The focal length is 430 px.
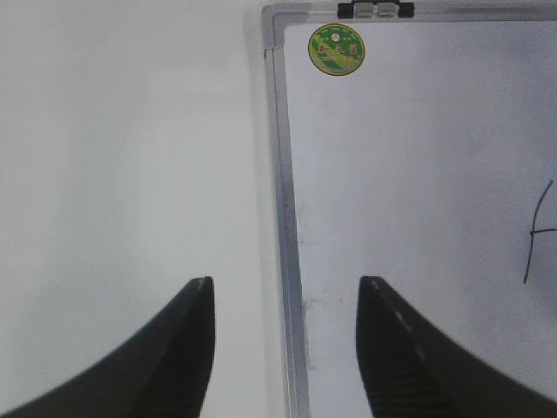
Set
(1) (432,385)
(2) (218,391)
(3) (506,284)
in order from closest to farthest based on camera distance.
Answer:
1. (1) (432,385)
2. (2) (218,391)
3. (3) (506,284)

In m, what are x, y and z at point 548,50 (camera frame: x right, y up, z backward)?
(0.266, 0.142, -0.425)

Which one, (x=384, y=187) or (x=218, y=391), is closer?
(x=218, y=391)

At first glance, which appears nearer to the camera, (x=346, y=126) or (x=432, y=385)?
(x=432, y=385)

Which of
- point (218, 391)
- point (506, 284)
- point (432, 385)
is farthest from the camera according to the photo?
point (506, 284)

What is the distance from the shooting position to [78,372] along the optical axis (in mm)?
333

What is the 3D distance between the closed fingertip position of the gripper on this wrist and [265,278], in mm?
242

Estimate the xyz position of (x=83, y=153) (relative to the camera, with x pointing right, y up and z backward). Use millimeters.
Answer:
(-167, 35, -368)

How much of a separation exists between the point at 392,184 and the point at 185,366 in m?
0.32

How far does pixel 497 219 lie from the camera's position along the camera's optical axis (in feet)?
1.26

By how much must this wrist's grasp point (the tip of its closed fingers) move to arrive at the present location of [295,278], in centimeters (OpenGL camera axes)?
(1.2, -3.8, -23.8)

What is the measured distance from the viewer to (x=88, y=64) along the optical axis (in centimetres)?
38.4

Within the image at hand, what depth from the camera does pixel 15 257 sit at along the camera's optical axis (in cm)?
34.6

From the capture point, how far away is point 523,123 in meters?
0.41

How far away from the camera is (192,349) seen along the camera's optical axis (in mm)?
95

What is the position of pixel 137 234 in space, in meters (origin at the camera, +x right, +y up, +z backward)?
(-0.118, -0.033, -0.358)

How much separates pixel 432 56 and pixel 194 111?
0.23 meters

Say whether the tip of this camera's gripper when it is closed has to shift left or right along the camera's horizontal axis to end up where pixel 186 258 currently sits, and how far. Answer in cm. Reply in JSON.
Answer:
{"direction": "left", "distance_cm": 7.9}

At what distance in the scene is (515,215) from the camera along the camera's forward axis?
0.39 m

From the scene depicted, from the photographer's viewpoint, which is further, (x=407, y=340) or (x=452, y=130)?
(x=452, y=130)

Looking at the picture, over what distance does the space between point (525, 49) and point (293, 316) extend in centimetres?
34.1

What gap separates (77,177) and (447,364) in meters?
0.35

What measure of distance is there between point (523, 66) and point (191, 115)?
1.055ft

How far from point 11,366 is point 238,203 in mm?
214

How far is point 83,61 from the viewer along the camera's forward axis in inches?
15.15

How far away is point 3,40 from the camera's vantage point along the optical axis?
38.2 centimetres

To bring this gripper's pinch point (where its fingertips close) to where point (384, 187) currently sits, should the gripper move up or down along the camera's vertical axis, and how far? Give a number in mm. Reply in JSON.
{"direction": "up", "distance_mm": 38}
